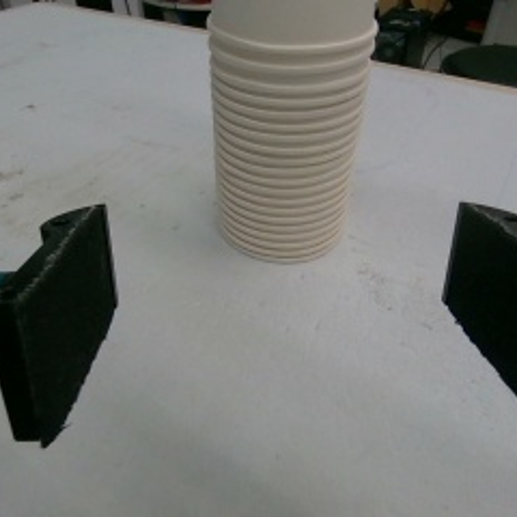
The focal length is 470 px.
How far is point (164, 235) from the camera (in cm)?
26.5
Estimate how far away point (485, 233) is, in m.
0.097
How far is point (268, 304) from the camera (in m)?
0.225
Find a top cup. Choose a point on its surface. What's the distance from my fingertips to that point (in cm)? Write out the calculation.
Where the fingertips would meet: at (280, 285), depth: about 11.2 cm
Top cup: at (272, 22), depth: about 17.4 cm
Ahead = object depth - fingertip depth = 17.4 - 11.2 = 6.2 cm
Right of the fingertips: about 0.2 cm
Down from the fingertips: about -9.4 cm
Distance = sqrt(ahead^2 + right^2 + down^2) = sqrt(6.2^2 + 0.2^2 + (-9.4)^2) = 11.3 cm
